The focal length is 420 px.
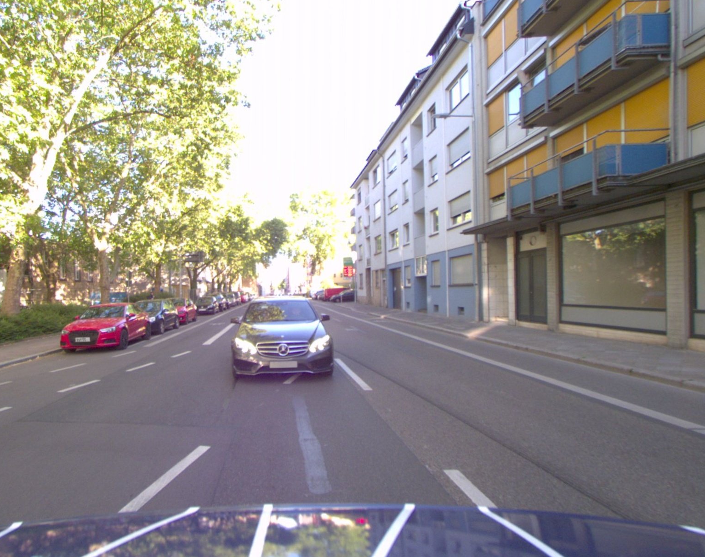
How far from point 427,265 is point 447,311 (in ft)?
12.3

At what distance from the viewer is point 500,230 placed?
1657 cm

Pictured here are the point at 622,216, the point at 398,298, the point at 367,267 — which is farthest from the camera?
the point at 367,267

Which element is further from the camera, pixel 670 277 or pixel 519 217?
pixel 519 217

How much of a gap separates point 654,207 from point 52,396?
13.4 meters

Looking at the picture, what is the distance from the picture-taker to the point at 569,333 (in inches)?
552

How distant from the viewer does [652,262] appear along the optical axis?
14.9 m

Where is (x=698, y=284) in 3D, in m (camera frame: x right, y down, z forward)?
(6.92, 0.17, 10.33)

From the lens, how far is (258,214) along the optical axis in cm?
4916

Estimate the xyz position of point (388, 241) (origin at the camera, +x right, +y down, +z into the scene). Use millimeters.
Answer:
(2289, -2757, 33455)

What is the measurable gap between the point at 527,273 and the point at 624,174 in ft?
19.8

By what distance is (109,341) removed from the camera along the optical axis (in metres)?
10.6

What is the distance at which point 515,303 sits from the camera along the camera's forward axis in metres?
16.5

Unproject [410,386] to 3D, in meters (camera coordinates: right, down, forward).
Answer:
(0.91, 1.90, 7.58)

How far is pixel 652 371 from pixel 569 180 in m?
4.87

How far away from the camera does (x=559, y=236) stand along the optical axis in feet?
47.4

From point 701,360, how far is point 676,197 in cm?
345

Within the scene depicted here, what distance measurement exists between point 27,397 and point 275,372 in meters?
4.37

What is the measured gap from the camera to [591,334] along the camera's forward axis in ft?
43.1

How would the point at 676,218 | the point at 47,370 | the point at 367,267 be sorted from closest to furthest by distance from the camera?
1. the point at 47,370
2. the point at 676,218
3. the point at 367,267

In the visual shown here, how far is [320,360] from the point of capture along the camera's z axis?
718 cm

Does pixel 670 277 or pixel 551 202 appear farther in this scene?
pixel 551 202

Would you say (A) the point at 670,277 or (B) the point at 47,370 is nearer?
(B) the point at 47,370
